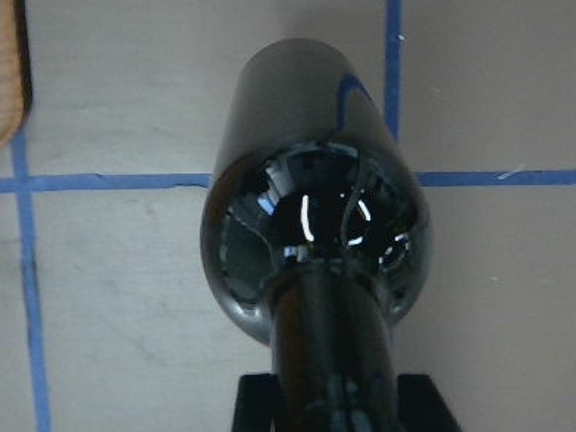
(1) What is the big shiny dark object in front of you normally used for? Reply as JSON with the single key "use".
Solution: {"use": "holding and pouring liquids"}
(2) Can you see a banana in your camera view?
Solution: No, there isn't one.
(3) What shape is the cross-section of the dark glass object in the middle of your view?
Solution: It is round.
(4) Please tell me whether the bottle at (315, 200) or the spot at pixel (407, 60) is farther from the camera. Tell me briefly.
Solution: The spot at pixel (407, 60) is the farther one.
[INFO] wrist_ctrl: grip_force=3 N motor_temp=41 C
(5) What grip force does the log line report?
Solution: The log line reports a grip force of 3 N.
